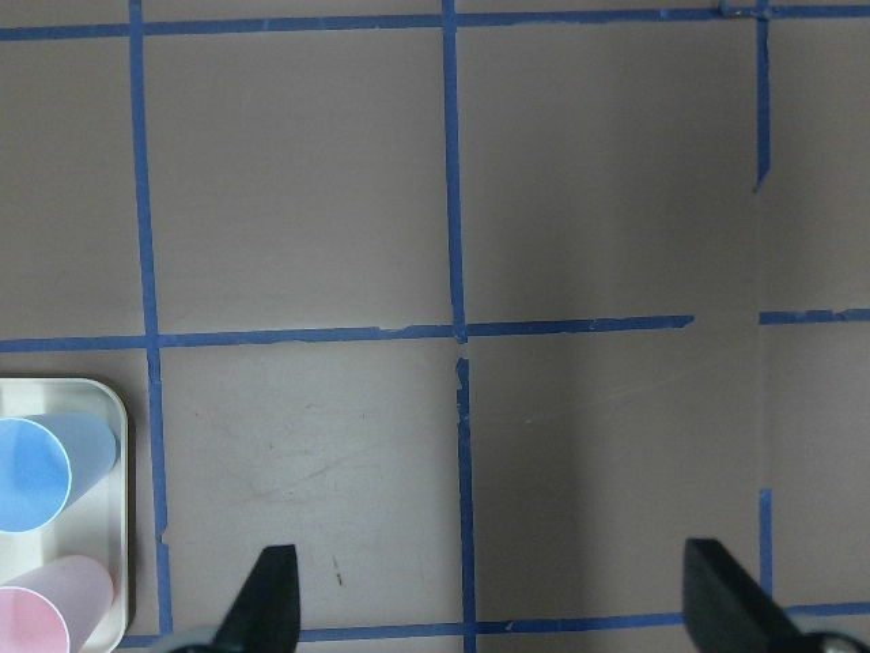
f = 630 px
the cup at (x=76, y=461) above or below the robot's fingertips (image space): above
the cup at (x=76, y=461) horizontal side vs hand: left
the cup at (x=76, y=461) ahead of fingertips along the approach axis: 27.0 cm
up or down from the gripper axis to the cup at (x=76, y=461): down
